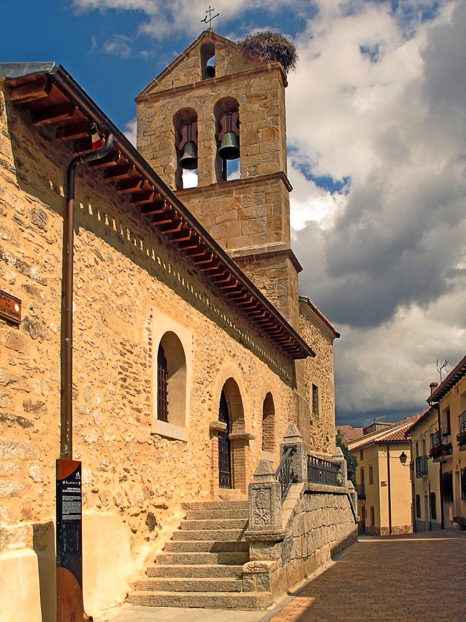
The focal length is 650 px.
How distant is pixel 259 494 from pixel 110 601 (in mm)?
2303

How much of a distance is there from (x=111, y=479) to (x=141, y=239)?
372 centimetres

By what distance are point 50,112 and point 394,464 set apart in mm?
43541

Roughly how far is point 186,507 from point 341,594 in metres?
2.90

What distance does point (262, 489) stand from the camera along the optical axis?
8859mm

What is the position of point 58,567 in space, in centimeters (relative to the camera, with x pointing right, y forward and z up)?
(-178, 668, -262)

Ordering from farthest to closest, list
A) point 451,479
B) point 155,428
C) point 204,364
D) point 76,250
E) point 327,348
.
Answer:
1. point 451,479
2. point 327,348
3. point 204,364
4. point 155,428
5. point 76,250

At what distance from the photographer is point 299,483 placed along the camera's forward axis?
35.3 feet

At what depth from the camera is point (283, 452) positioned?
11023mm

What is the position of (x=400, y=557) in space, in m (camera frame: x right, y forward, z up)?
(3.58, 13.95, -5.25)

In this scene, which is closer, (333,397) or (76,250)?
(76,250)

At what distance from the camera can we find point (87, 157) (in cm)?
830

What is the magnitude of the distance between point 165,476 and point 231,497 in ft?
10.3

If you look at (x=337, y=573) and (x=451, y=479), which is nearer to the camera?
(x=337, y=573)

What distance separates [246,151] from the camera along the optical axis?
20156 mm

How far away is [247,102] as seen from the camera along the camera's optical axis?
2027 cm

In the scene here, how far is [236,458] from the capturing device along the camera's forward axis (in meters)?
14.3

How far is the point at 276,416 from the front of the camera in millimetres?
17219

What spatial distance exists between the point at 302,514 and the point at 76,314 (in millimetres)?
4976

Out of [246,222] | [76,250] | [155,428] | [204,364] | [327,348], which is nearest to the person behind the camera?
[76,250]

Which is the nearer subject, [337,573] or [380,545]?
[337,573]

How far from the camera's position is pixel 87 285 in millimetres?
8375

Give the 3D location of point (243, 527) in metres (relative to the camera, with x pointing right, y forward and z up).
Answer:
(0.16, 9.65, -3.19)
